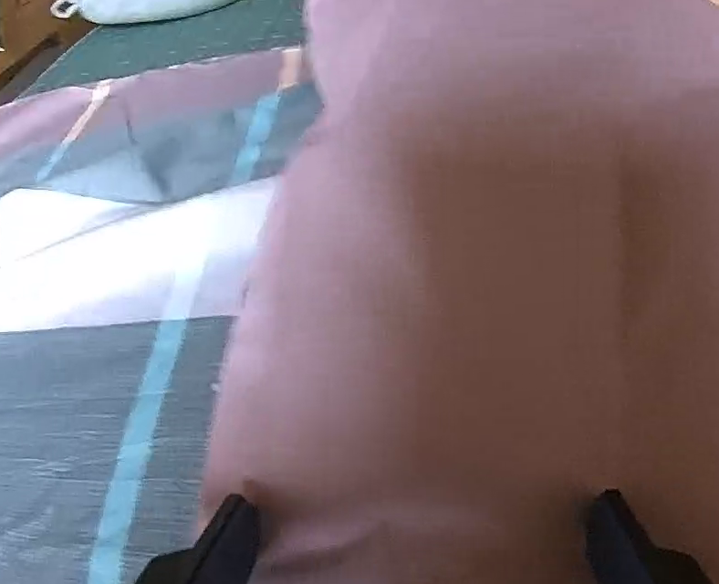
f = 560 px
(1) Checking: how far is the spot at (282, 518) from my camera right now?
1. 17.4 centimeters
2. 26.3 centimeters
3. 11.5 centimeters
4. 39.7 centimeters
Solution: 3. 11.5 centimeters
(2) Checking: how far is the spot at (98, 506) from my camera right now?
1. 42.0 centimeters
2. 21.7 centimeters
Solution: 2. 21.7 centimeters
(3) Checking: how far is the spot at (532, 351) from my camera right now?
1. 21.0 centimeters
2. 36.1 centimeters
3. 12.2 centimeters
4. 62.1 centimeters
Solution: 3. 12.2 centimeters
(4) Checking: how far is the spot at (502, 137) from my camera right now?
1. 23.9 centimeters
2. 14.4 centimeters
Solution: 2. 14.4 centimeters
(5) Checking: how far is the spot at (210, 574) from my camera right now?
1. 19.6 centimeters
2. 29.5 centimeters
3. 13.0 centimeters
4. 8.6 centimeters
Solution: 4. 8.6 centimeters
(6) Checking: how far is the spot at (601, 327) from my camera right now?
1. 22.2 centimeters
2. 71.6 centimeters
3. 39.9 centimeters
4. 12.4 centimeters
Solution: 4. 12.4 centimeters
